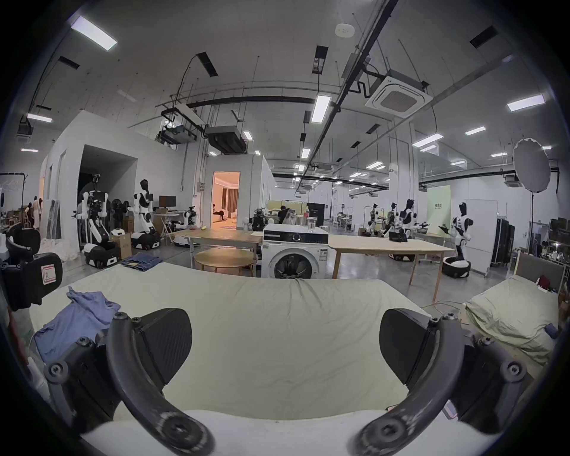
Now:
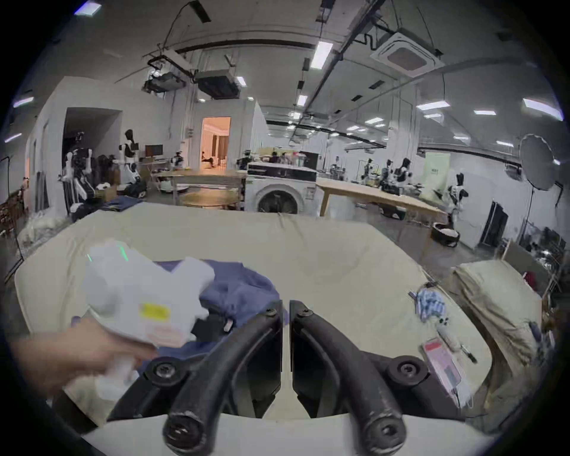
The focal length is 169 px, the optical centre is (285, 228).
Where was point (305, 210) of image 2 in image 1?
[319, 270]
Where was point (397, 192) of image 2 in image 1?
[404, 238]
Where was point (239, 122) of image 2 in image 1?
[248, 177]
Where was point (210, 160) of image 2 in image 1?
[221, 213]
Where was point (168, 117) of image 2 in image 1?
[181, 169]
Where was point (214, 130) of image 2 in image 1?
[224, 183]
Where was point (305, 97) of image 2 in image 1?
[308, 150]
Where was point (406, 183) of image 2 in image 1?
[412, 224]
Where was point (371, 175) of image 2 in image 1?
[377, 220]
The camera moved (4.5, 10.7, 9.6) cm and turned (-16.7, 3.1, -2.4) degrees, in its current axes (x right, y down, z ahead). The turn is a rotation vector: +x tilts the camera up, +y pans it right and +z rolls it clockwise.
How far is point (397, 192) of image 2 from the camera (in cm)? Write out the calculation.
Match in image 1: (404, 238)
Lens distortion: too large to triangulate
Depth ~ 182.8 cm
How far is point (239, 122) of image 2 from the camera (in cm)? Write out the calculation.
Match in image 1: (248, 177)
Lens distortion: too large to triangulate
Depth ~ 519.9 cm
